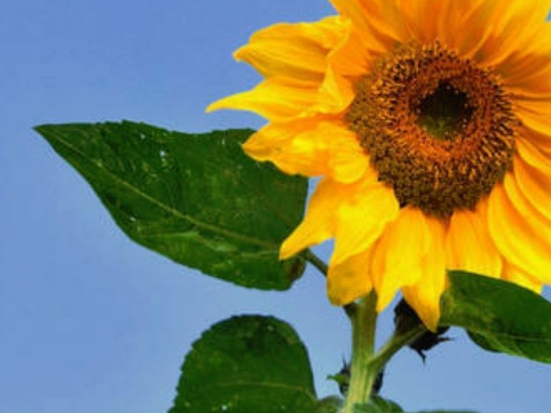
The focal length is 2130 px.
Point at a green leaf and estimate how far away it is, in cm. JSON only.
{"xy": [190, 196], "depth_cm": 98.0}
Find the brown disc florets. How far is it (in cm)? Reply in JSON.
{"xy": [433, 127], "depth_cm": 102.5}
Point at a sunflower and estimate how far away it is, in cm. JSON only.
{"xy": [442, 118], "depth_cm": 102.8}
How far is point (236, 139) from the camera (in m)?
0.980
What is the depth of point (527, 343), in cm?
93.2
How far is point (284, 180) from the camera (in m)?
0.982
